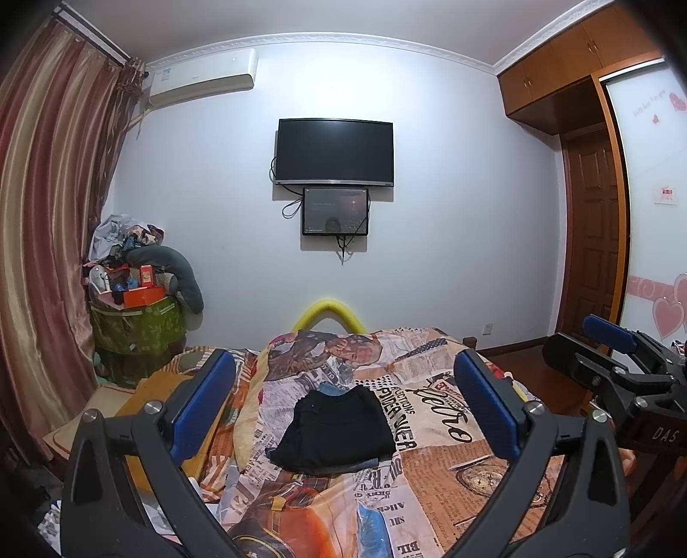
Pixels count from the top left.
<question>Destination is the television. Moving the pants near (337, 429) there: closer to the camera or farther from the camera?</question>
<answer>farther</answer>
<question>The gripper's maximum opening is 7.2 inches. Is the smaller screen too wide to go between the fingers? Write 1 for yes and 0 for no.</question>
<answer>1</answer>
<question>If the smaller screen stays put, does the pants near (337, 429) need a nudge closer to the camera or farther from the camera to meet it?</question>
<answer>farther</answer>
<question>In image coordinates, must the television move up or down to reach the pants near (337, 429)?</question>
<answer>down</answer>
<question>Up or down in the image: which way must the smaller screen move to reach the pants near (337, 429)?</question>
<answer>down</answer>
